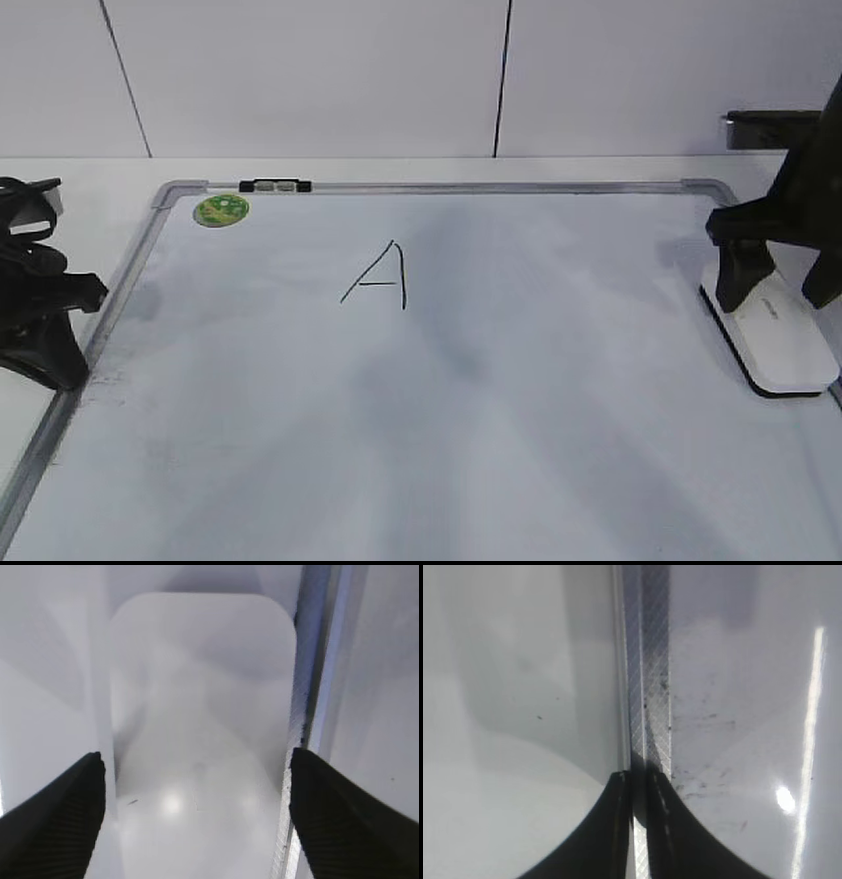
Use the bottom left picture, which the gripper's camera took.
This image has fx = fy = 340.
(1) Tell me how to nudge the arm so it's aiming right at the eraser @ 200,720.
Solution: right by 1 mm, up by 15 mm
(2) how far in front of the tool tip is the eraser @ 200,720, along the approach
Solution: 11 mm
